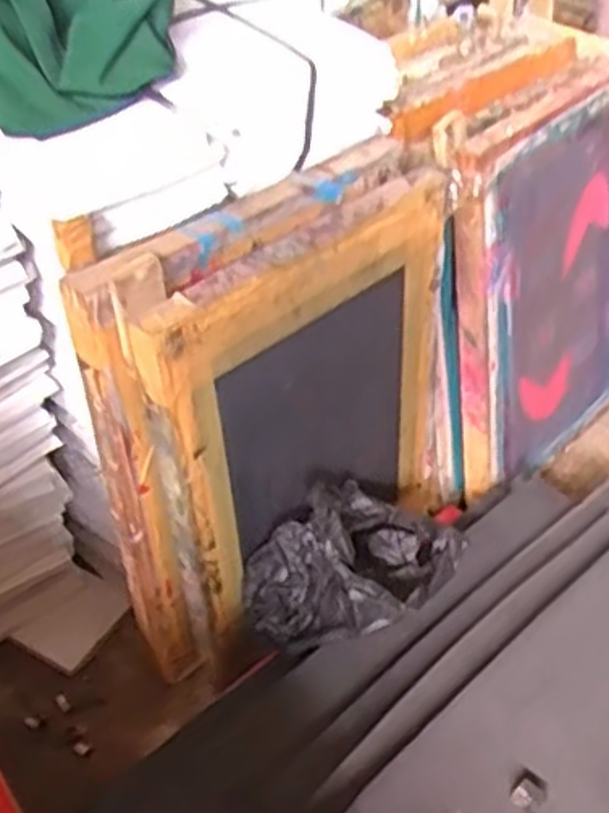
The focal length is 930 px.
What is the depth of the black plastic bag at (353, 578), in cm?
89.9
